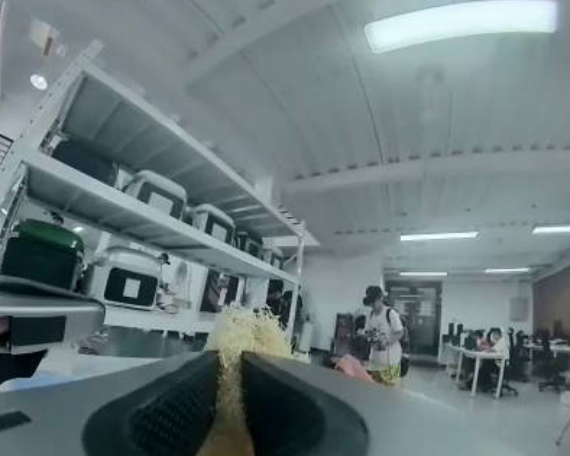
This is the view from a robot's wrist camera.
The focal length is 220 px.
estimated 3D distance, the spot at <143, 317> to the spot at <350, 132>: 238.6 cm
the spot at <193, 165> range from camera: 116.7 cm
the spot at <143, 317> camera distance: 69.0 cm
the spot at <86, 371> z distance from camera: 63.8 cm
